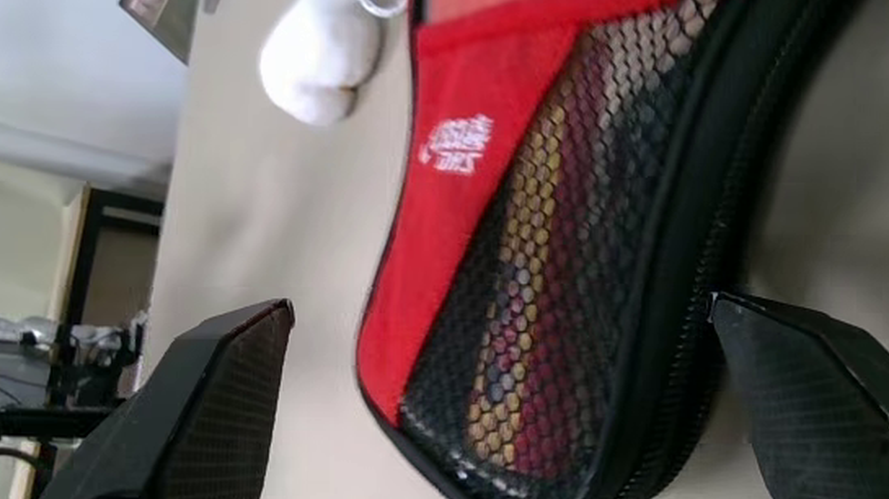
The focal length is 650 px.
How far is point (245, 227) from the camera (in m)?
0.408
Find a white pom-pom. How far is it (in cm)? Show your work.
Pixel: (320, 49)
Endpoints: (277, 28), (366, 78)
Span in pixels = √((366 - 277)² + (78 - 28)²) = 102 px
Physical span ≈ 4.4 cm
Depth = focal length · physical span / span in pixels = 650 · 4.4 / 102 = 28.0 cm
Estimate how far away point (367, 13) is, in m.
0.270
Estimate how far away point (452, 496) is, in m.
0.149
